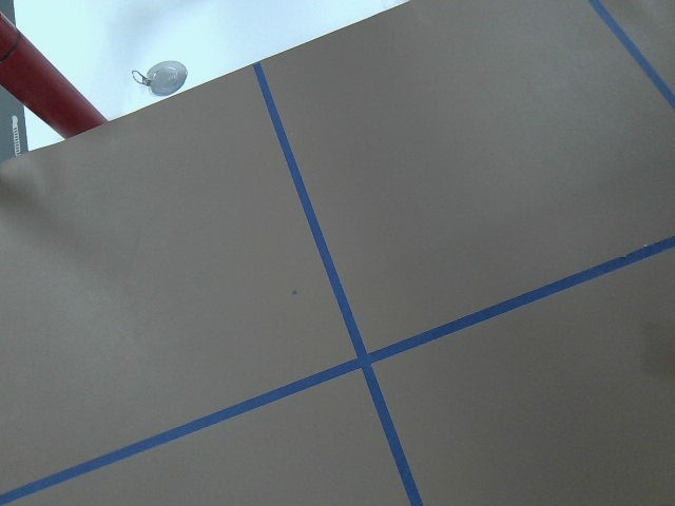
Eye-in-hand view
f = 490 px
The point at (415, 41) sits 0.579 m from the camera.
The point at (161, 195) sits 0.560 m from the camera.
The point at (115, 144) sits 0.593 m from the camera.
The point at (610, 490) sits 0.402 m from the camera.
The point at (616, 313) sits 0.447 m from the camera.
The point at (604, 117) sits 0.512 m from the camera.
